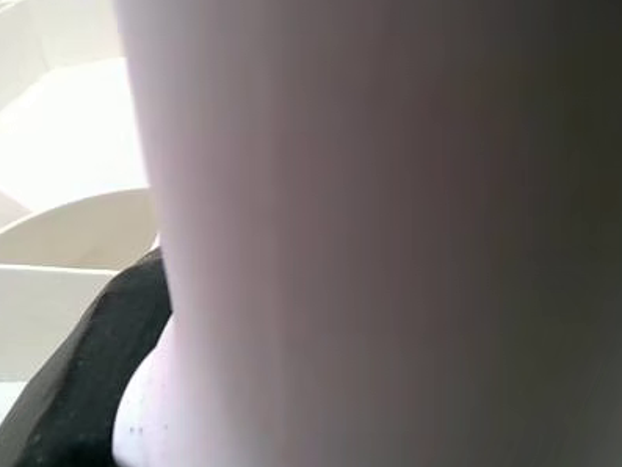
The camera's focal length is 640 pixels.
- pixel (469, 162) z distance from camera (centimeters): 4
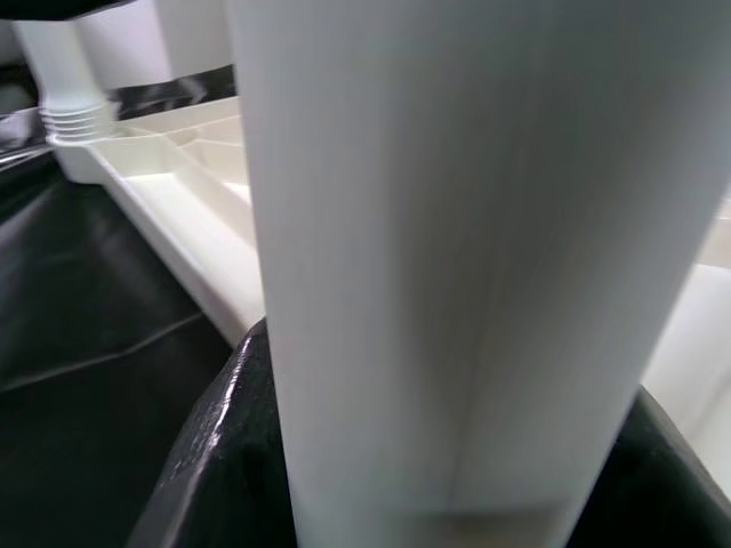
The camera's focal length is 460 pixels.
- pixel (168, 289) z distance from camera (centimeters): 27
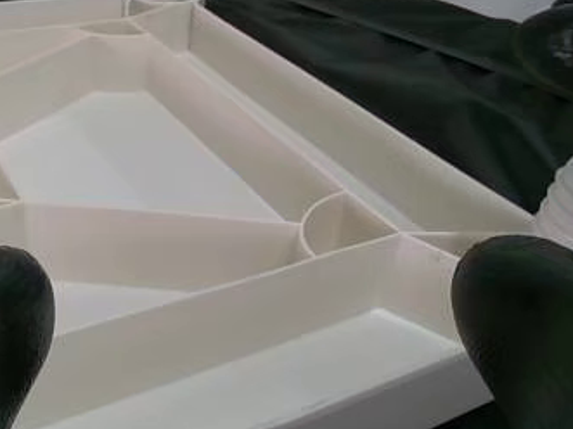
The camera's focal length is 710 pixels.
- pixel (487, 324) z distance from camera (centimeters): 10
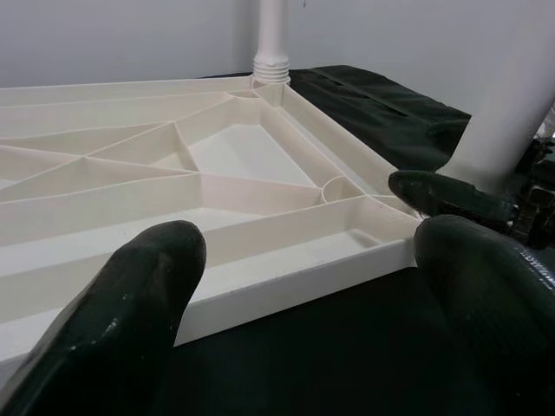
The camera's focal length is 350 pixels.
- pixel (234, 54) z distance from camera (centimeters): 57
